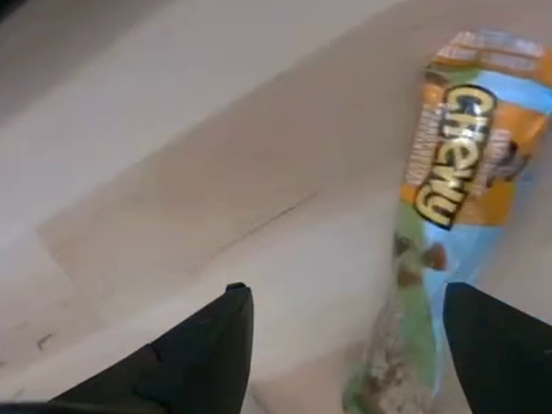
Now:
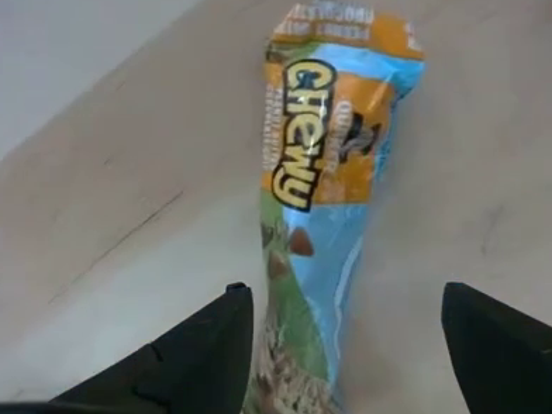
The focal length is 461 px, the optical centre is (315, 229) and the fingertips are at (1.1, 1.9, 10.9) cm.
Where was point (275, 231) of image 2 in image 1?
[411, 243]
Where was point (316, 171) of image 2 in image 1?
[464, 192]
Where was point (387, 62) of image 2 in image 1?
[549, 95]
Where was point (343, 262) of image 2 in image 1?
[466, 279]
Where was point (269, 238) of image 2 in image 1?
[403, 249]
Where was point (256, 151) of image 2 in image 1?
[400, 162]
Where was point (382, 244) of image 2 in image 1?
[515, 268]
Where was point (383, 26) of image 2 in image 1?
[550, 60]
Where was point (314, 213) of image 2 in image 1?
[455, 232]
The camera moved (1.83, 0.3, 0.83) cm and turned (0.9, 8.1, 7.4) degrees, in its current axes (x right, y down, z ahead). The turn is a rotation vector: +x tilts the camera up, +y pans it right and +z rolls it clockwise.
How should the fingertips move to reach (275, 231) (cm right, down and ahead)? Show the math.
Same point in image 1: (411, 243)
Lens distortion: small
Corrected for the turn = (411, 243) rotated by (-0.9, -8.1, -7.4) degrees = (346, 242)
Shift in x = 346 − 275 = 71 px
Pixels from centre = 346 − 315 = 31 px
Depth = (focal length × move right − pixels from centre × move ahead) ÷ shift = (461 × 1.83 − 31 × 0.83) ÷ 71 = (843.63 − 25.73) ÷ 71 = 817.9 ÷ 71 = 11.5 cm
Right of the camera = (x − centre x) × depth ÷ focal length = (275 − 315) × 11.5 ÷ 461 = -1.0 cm
Down from the camera = (y − centre y) × depth ÷ focal length = (231 − 229) × 11.5 ÷ 461 = 0.0 cm
From the fingertips = (right, down, depth) − fingertips = (-1.0, 0.0, 11.5) − (1.1, 1.9, 10.9) = (-2.1, -1.9, 0.6) cm
Between the fingers? maybe
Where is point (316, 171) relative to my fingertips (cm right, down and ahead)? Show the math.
Same point in image 1: (464, 192)
Lens distortion: small
Corrected for the turn = (464, 192) rotated by (-0.9, -8.1, -7.4) degrees = (389, 186)
Shift in x = 389 − 316 = 73 px
Pixels from centre = 389 − 315 = 74 px
Depth = (focal length × move right − pixels from centre × move ahead) ÷ shift = (461 × 1.83 − 74 × 0.83) ÷ 73 = (843.63 − 61.42) ÷ 73 = 782.21 ÷ 73 = 10.7 cm
Right of the camera = (x − centre x) × depth ÷ focal length = (316 − 315) × 10.7 ÷ 461 = 0.0 cm
Down from the camera = (y − centre y) × depth ÷ focal length = (171 − 229) × 10.7 ÷ 461 = -1.3 cm
From the fingertips = (right, down, depth) − fingertips = (0.0, -1.3, 10.7) − (1.1, 1.9, 10.9) = (-1.1, -3.2, -0.2) cm
Between the fingers? no
